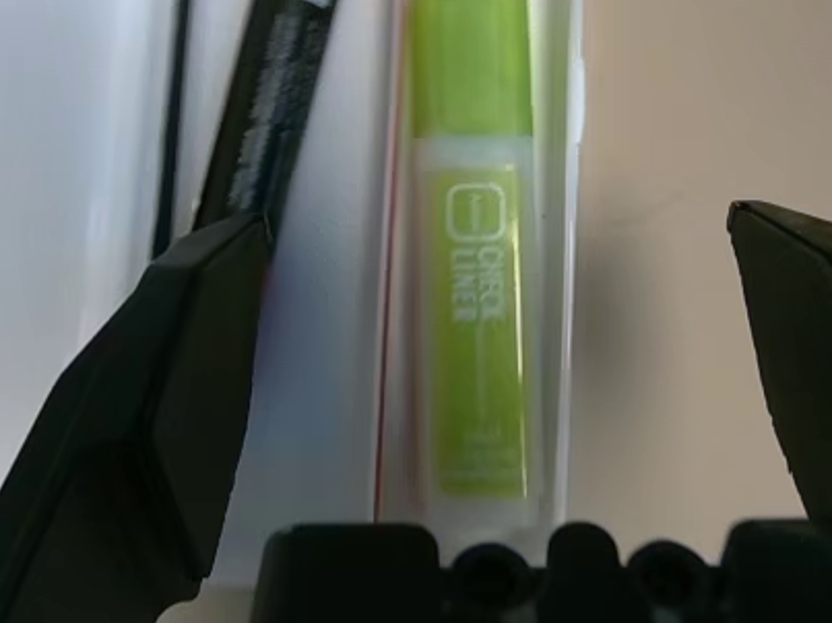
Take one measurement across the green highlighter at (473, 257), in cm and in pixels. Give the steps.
Real span ≈ 2.4 cm
Opposite edges: (415, 258), (533, 256)
Span in pixels = √((533 - 415)² + (258 - 256)²) = 118 px
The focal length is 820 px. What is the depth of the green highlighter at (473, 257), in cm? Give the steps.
Distance from the camera = focal length · real span / span in pixels = 820 · 2.4 / 118 = 16.7 cm
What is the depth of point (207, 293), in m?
0.093
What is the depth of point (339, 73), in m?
0.181
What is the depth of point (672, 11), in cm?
18.5
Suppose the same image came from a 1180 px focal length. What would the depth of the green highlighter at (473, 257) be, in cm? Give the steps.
Distance from the camera = focal length · real span / span in pixels = 1180 · 2.4 / 118 = 24.0 cm
